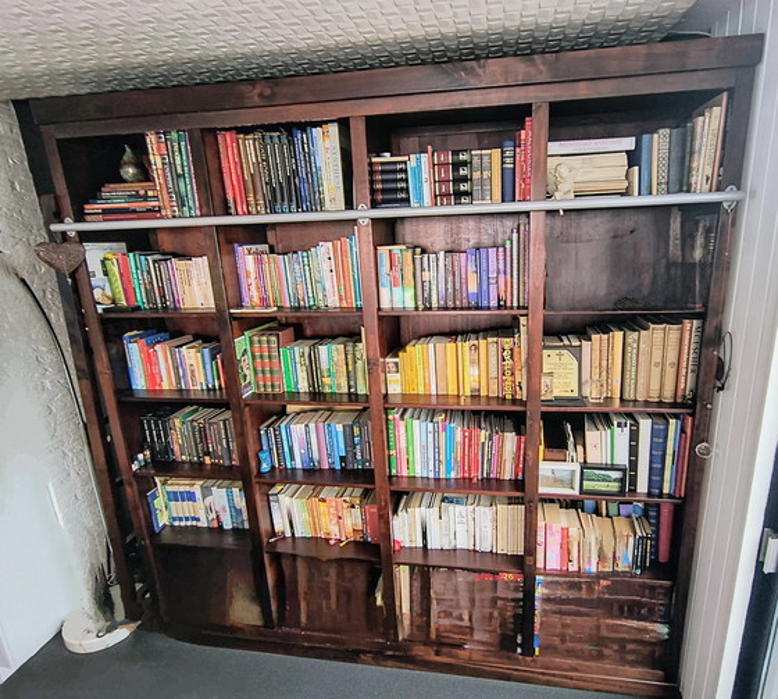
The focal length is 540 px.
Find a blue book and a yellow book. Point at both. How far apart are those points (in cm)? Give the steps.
Blue book: at (657, 453), depth ≈ 185.5 cm
Yellow book: at (482, 364), depth ≈ 195.1 cm
Difference across the image ≈ 65.9 cm
Depth difference = 195.1 - 185.5 = 9.6 cm
Distance = √(difference across the image² + depth difference²) = √(65.9² + 9.6²) = 66.6 cm
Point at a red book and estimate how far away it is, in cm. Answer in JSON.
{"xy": [236, 174], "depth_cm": 189.5}
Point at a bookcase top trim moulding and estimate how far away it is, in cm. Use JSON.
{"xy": [409, 79], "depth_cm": 164.6}
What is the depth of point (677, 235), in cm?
181.9
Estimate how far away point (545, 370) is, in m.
1.854
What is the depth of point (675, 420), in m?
1.833
